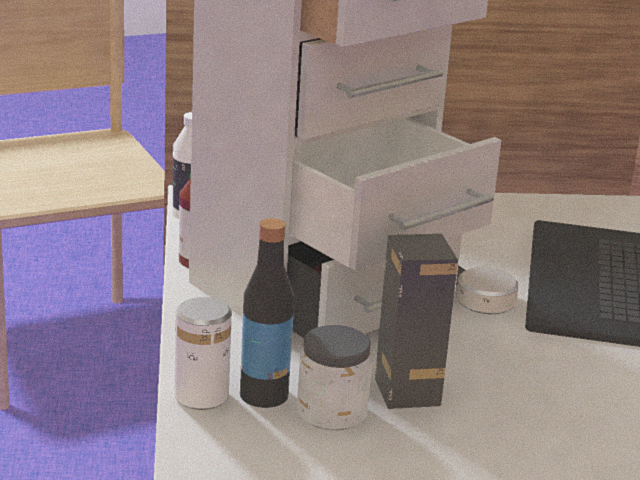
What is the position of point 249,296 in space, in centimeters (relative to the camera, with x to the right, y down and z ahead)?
(-8.2, 6.6, 156.8)

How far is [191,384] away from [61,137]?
5.437 ft

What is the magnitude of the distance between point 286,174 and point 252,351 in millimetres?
231

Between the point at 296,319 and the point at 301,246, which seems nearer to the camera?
the point at 296,319

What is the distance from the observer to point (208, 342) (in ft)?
5.126

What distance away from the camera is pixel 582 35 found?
2299 mm

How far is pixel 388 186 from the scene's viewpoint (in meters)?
1.619

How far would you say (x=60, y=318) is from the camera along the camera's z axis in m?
3.291

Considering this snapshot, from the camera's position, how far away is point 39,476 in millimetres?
2705

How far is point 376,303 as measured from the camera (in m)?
1.711

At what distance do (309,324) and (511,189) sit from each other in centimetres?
79.2

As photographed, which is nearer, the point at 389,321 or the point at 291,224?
the point at 389,321

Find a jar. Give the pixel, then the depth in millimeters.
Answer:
[334,377], 1545 millimeters

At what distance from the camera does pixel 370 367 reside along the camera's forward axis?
5.159ft

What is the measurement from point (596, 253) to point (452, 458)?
60.7 centimetres

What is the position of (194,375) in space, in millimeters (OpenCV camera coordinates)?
(-148, 159, 1581)

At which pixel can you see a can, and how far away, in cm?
(202,352), 156.7 cm

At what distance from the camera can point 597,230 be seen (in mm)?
2116

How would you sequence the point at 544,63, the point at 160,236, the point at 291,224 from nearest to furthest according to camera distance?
the point at 291,224 → the point at 544,63 → the point at 160,236
